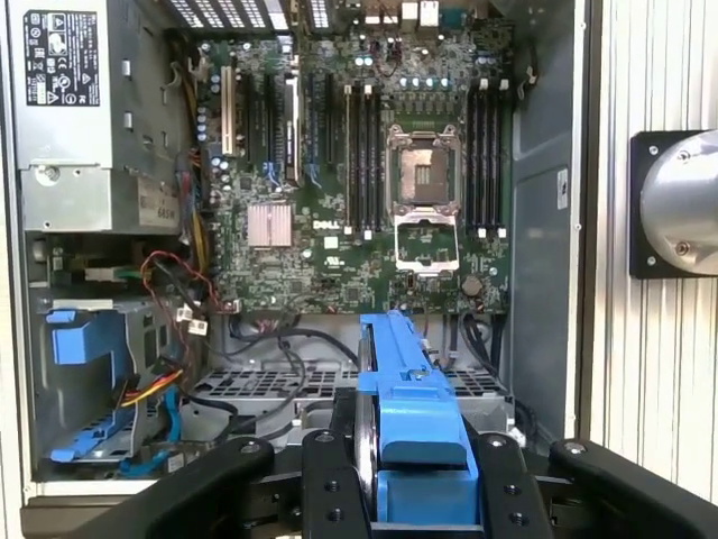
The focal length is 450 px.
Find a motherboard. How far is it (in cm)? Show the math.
Pixel: (355, 148)
Endpoints: (355, 27), (355, 312)
Size in the image = 312 − 27 = 285 px
Actual size ≈ 29.1 cm
Distance = focal length × actual size / size in the image = 450 × 29.1 / 285 = 45.9 cm
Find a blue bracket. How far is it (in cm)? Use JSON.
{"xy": [427, 482], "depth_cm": 9.7}
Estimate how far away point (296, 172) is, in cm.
38.9
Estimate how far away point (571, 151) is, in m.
0.33
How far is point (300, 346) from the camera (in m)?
0.48
